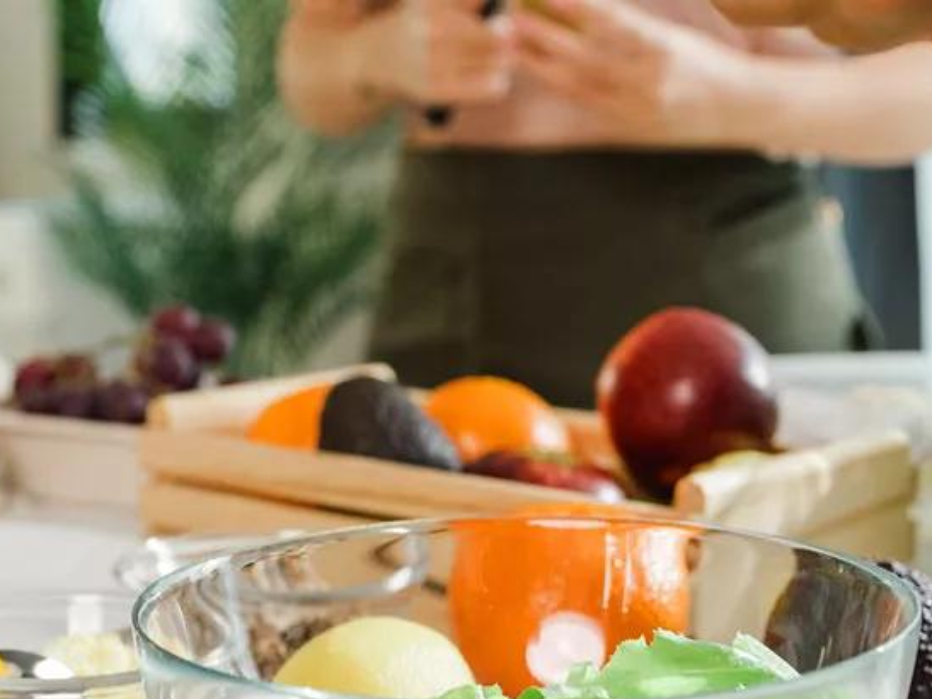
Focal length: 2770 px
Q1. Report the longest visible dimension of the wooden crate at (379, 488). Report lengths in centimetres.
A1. 32

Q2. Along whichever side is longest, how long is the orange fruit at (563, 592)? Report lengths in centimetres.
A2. 8

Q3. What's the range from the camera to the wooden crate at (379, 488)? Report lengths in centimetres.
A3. 113

